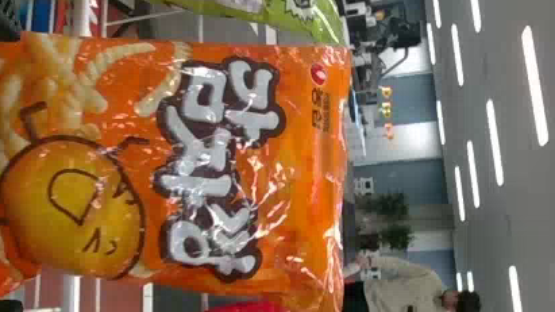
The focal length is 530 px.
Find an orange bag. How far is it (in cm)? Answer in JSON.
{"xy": [181, 165], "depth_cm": 28.3}
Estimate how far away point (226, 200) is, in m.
0.287
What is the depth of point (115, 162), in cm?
27.5
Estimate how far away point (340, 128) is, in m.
0.329
